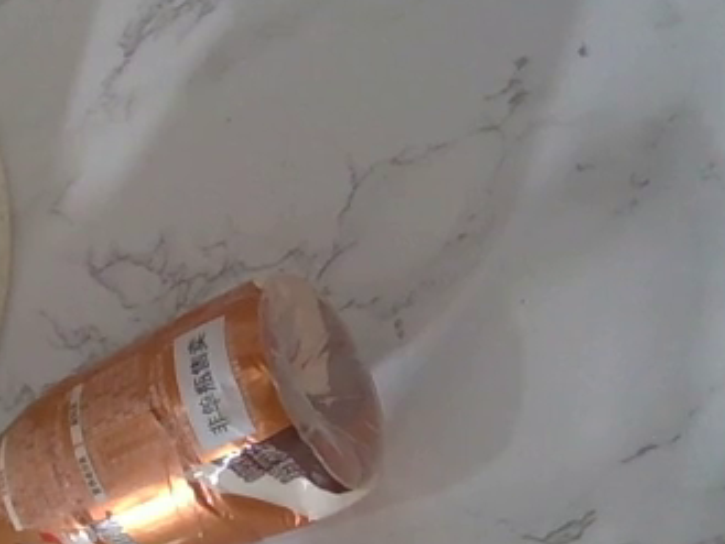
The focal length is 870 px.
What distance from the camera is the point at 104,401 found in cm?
19.5

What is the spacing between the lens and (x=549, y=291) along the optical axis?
23.2 cm

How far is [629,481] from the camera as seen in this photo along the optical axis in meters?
0.213

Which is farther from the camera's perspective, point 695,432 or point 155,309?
point 155,309

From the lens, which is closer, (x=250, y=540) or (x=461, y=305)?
(x=250, y=540)

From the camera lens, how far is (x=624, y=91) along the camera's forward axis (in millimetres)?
242

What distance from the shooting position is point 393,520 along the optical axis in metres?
0.227

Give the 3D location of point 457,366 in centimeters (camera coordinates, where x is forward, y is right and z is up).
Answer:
(23.4, 2.4, -2.5)

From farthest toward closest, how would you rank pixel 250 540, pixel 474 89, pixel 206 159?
1. pixel 206 159
2. pixel 474 89
3. pixel 250 540

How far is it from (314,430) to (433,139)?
4.14 inches

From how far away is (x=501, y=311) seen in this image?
23.5cm

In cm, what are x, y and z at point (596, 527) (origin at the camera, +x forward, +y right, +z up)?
(21.2, 5.5, -6.1)

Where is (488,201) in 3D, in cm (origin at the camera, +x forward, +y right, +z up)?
(24.5, 3.3, 1.8)

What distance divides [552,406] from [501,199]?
0.057m

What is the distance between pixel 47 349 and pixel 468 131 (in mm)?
150

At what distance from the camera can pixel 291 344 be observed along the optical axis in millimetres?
189

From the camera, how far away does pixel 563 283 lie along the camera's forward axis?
232mm

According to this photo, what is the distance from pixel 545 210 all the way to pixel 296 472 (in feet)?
0.329

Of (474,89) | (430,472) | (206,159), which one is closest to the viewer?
(430,472)

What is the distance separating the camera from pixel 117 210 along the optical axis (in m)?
0.284

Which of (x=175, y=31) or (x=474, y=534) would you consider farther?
(x=175, y=31)

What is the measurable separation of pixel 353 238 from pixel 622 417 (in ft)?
0.284

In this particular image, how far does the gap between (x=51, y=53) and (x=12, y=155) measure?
0.040 m
